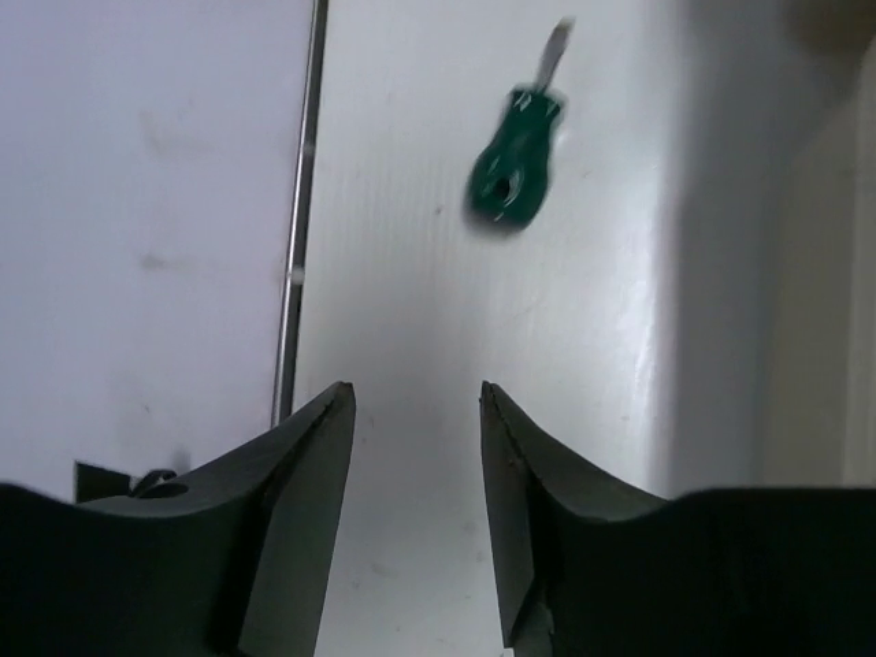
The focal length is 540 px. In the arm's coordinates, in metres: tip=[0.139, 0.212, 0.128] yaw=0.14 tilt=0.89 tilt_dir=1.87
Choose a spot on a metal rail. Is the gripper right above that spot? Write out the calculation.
Metal rail: pixel (300, 207)
Spot straight below the gripper: (470, 368)
Error right in the image ≈ -0.088 m
Error up in the image ≈ 0.080 m
Image right, in the arm's axes = (cos(yaw), sin(yaw)) = (cos(0.14), sin(0.14)) = (0.990, 0.140)
Image up, in the arm's axes = (-sin(yaw), cos(yaw)) = (-0.140, 0.990)
Move = error right × image right + error up × image up = -0.088 × (0.990, 0.140) + 0.080 × (-0.140, 0.990) = (-0.098, 0.067) m
Goal = tip + move = (0.139, 0.212) + (-0.098, 0.067) = (0.041, 0.279) m
Distance to move = √((-0.098)² + 0.067²) = 0.119 m
Lined up (within 0.02 m)? 0.119 ≥ 0.02, so no
